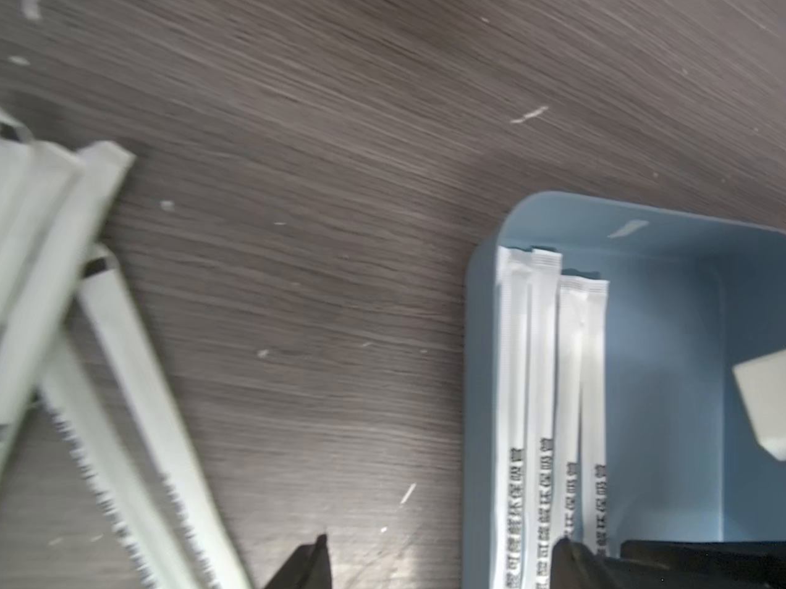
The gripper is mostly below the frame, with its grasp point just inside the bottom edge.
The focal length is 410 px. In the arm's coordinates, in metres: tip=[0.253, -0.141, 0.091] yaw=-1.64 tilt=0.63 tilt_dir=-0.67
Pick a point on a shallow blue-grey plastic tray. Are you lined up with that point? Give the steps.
Shallow blue-grey plastic tray: at (708, 296)
Where the gripper would land if lowered straight down: (355, 477)
Offset right in the image ≈ 0.202 m
Offset up in the image ≈ 0.078 m
Image right, in the arm's axes = (cos(yaw), sin(yaw)) = (cos(-1.64), sin(-1.64)) = (-0.069, -0.998)
Image up, in the arm's axes = (-sin(yaw), cos(yaw)) = (0.998, -0.069)
Move = offset right · image right + offset up · image up = 0.202 · (-0.069, -0.998) + 0.078 · (0.998, -0.069) = (0.064, -0.207) m
Target = tip + move = (0.253, -0.141) + (0.064, -0.207) = (0.317, -0.348) m
Distance to move = √(0.064² + (-0.207)²) = 0.217 m
Lined up (within 0.02 m)? 0.217 ≥ 0.02, so no
